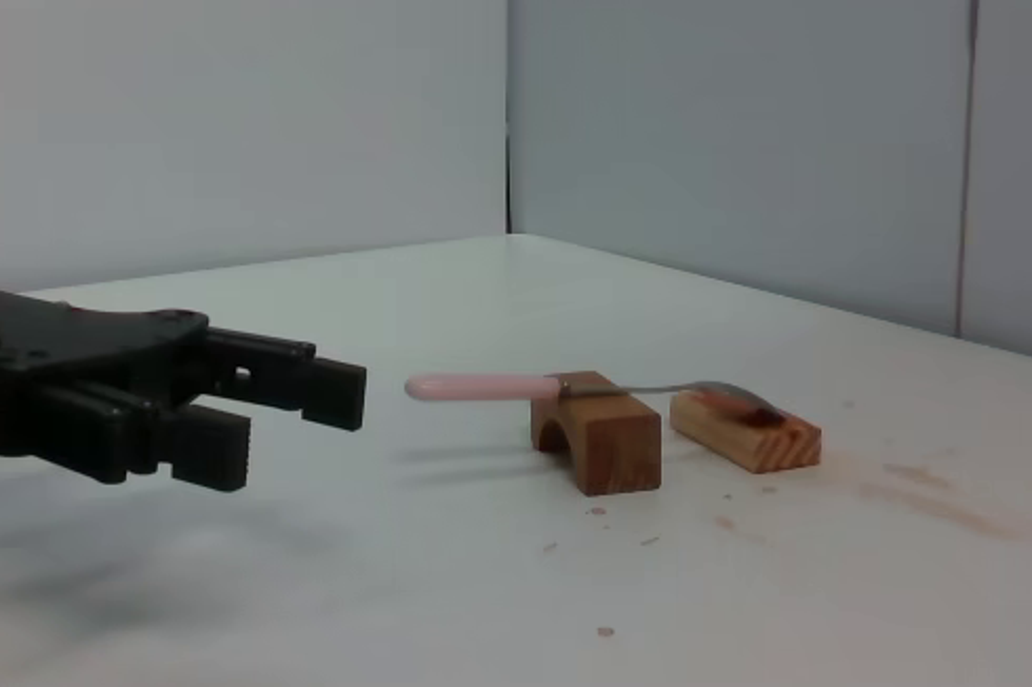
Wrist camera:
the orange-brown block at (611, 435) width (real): 3 cm
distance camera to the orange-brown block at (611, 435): 46 cm
